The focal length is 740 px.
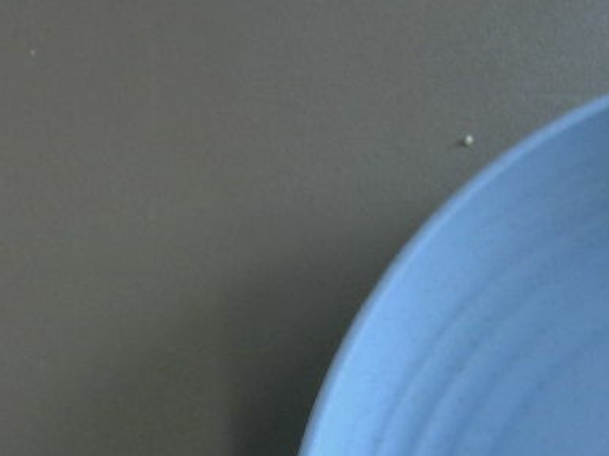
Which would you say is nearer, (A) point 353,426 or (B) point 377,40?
(A) point 353,426

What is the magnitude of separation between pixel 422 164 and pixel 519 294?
0.119 ft

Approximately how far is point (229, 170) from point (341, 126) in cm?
2.7

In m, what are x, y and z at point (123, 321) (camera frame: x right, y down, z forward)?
(-0.039, 0.020, 0.158)

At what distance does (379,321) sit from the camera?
0.473 feet

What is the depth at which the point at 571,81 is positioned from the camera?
179 mm

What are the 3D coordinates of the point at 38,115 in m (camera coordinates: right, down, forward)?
(-0.059, -0.025, 0.161)

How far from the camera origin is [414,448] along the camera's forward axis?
154 millimetres

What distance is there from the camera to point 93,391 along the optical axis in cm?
15.5

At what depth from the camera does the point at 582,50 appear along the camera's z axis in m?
0.18

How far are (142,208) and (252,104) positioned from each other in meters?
0.03

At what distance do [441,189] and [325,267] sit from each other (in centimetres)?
3.2

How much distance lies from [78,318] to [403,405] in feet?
0.23

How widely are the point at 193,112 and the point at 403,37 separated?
0.169ft

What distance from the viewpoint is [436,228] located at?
0.15 meters

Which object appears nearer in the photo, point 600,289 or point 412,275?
point 412,275

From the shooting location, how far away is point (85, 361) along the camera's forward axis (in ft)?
0.51

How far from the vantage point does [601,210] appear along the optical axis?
161mm

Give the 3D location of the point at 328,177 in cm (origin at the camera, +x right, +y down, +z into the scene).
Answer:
(0.5, -1.1, 16.8)

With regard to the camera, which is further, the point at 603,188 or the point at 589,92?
the point at 589,92

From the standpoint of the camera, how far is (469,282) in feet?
0.50
